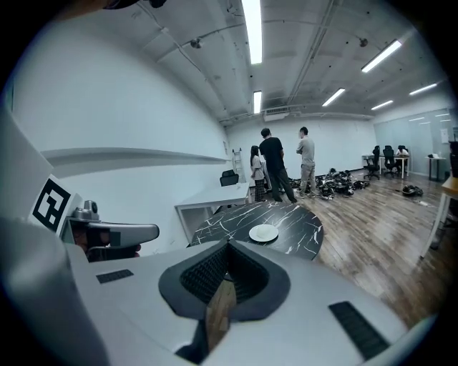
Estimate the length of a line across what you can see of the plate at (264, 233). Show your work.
Actual size ≈ 15.6 cm
Opposite edges: (248, 233), (278, 233)
Size in pixels = 278 - 248 = 30 px
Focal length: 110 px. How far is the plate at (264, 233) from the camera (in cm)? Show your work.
Distance = focal length × actual size / size in pixels = 110 × 15.6 / 30 = 57.2 cm
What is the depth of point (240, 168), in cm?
477.4
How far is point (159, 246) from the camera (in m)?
1.023
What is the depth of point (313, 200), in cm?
220.6
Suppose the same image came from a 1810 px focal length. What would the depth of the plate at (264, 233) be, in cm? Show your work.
Distance = focal length × actual size / size in pixels = 1810 × 15.6 / 30 = 941.2 cm
